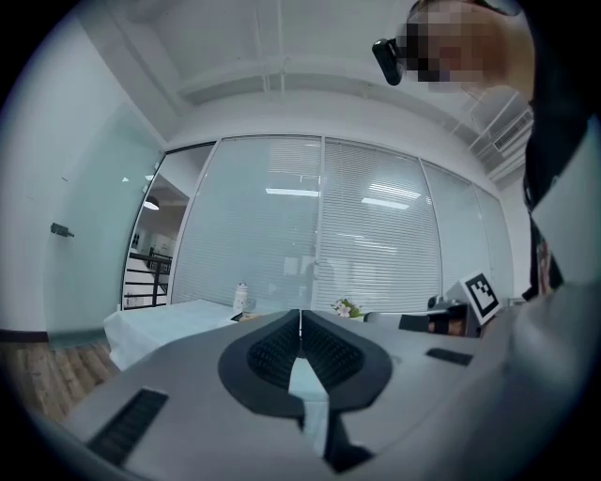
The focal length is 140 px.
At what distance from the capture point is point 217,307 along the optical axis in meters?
0.790

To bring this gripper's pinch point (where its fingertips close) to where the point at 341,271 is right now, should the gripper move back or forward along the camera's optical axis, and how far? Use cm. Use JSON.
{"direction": "forward", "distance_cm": 81.6}

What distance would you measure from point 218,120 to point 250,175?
119.7cm

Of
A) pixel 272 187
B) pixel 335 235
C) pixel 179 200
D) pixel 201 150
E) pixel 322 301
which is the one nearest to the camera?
pixel 322 301

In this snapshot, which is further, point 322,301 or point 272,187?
point 272,187

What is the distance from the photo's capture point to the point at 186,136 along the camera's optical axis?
1.314 meters

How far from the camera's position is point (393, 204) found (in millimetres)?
1052

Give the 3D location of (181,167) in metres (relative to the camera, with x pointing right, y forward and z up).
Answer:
(-1.714, 1.565, 1.063)

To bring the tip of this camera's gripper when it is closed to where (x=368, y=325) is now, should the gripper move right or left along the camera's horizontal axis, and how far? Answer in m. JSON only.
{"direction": "right", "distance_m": 0.034}

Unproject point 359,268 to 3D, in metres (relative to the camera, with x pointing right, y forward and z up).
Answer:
(0.408, 0.928, -0.190)

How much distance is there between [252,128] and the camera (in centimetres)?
127.4

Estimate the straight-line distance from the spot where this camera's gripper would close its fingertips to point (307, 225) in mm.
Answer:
913

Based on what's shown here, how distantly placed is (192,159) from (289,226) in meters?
1.740

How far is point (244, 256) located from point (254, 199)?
1.490 feet

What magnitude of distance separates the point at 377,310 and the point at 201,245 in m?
1.391

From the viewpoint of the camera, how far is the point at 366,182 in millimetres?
1104

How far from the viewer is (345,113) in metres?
1.342

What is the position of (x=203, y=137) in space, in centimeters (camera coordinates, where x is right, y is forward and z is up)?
(-115.9, 127.8, 124.0)

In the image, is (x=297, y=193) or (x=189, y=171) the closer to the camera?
(x=297, y=193)

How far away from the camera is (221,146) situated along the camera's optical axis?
1.243 metres

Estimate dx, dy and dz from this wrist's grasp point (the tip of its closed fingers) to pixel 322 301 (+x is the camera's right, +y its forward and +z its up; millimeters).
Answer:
(138, 765, -340)

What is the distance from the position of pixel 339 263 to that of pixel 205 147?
1.935 metres

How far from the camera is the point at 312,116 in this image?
1317 millimetres

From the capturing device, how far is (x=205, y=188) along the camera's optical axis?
110.7 centimetres

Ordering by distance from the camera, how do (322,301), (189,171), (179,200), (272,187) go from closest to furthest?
(322,301) → (272,187) → (189,171) → (179,200)

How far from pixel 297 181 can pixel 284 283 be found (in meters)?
0.791

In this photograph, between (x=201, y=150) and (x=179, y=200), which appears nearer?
(x=201, y=150)
